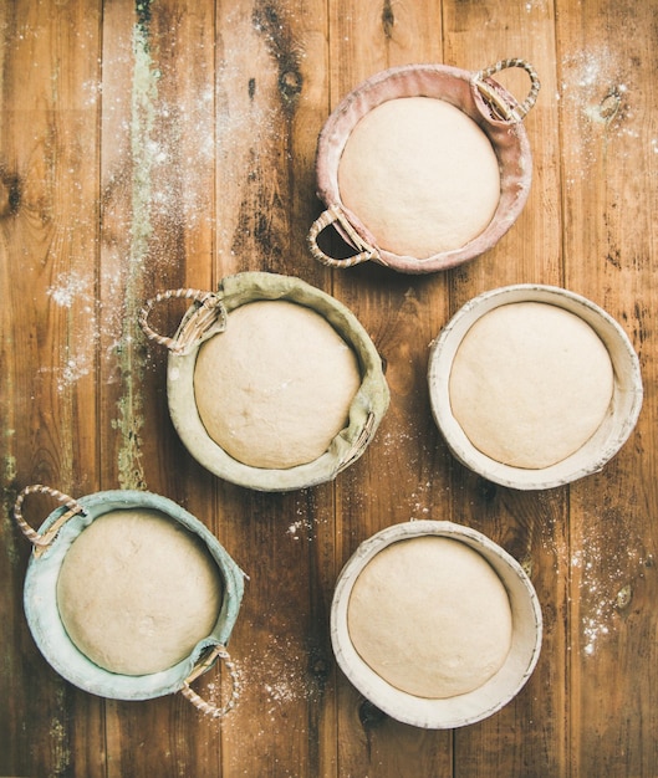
**From where this photo was taken, how far away is the round proofing basket at 214,324, in millimetres? Return JSON.**
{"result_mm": 926}

**Would you say the dough in pink basket at 419,177 is wider than 80 millimetres? Return JSON.**
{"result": true}

**Determine the physical width of the round proofing basket at 214,324. Measure in millimetres. Return JSON.**
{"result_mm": 212}

**Does a 100 millimetres opening suffice to grasp the white fabric-lined basket at 595,443 across its width? Return JSON.**
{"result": false}

**Would the sourdough dough ball at 275,384 make it through a 300 millimetres-wide passage? Return JSON.**
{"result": true}

**is the pink fabric-lined basket at 460,97 thinner than 400 millimetres across
Return JSON.**
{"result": true}

